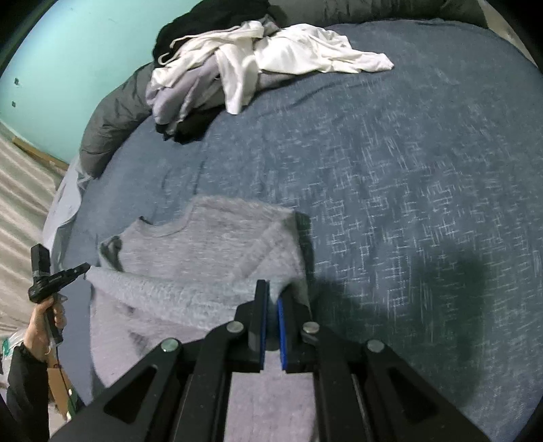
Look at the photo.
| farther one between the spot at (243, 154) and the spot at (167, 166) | spot at (167, 166) |
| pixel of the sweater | (210, 244) |
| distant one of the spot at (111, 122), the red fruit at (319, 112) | Red fruit not found |
